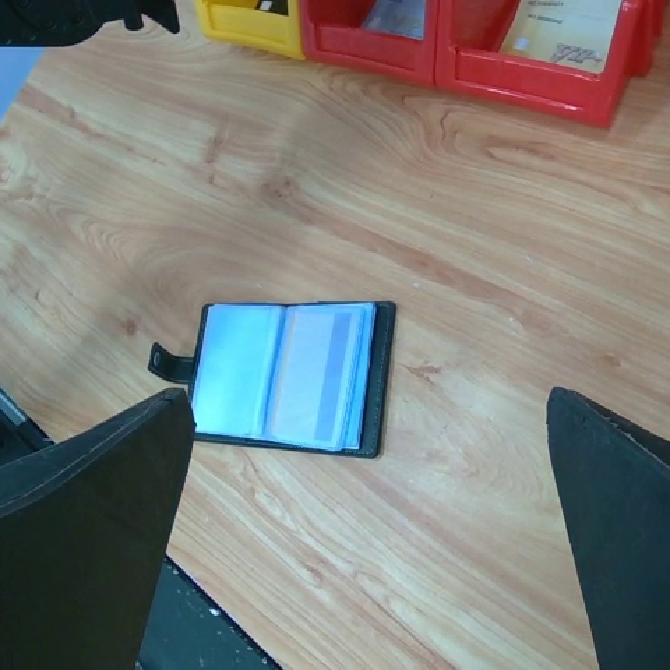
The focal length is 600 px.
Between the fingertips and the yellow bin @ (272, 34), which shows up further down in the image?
The fingertips.
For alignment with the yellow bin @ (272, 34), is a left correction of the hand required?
Yes.
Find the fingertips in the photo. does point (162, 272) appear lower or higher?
Higher.
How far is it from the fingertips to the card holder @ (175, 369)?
33.4cm.
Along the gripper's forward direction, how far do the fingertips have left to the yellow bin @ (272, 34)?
39.9cm.
